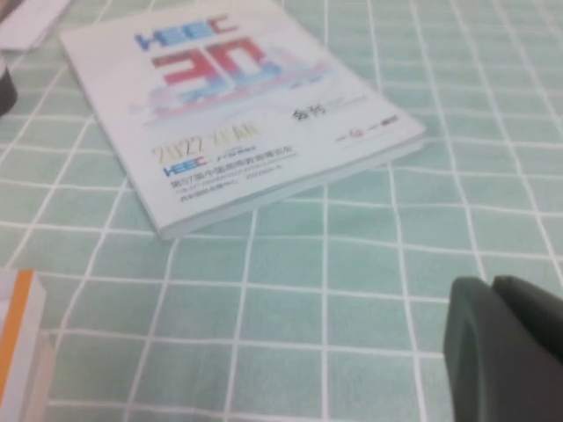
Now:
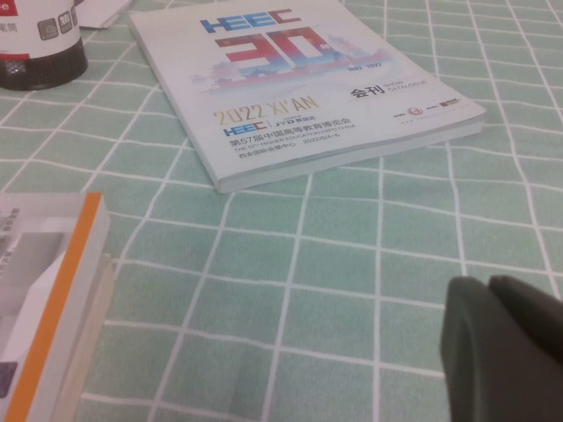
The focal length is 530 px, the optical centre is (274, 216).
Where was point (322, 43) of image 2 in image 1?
[262, 56]
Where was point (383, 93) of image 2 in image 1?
[325, 113]
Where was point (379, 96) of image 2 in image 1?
[321, 116]
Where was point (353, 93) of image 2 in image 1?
[294, 115]
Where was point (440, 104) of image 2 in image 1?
[381, 122]
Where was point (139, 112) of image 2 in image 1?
[74, 150]
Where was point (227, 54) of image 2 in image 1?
[164, 76]
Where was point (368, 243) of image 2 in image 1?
[314, 286]
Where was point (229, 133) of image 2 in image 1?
[169, 172]
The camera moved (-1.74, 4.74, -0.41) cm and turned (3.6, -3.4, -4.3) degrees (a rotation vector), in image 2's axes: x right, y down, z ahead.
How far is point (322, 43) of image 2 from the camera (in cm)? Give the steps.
In image 1: (262, 56)
Lens distortion: small
Without the rotation = (262, 56) rotated by (-3.6, 3.4, 4.3) degrees = (304, 92)
Shift in y = 92 - 43 = 49 px
Pixels from centre = 92 - 216 = -124 px
Depth = (focal length · move down - pixels from centre · move ahead) / shift = (530 · 4.74 - (-124) · (-0.41)) / 49 = (2512.2 - 50.84) / 49 = 2461.36 / 49 = 50.2 cm
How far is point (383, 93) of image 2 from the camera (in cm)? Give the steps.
In image 1: (325, 113)
Lens distortion: small
Without the rotation = (325, 113) rotated by (-3.6, 3.4, 4.3) degrees = (363, 152)
Shift in y = 152 - 93 = 59 px
Pixels from centre = 152 - 216 = -64 px
Depth = (focal length · move down - pixels from centre · move ahead) / shift = (530 · 4.74 - (-64) · (-0.41)) / 59 = (2512.2 - 26.24) / 59 = 2485.96 / 59 = 42.1 cm
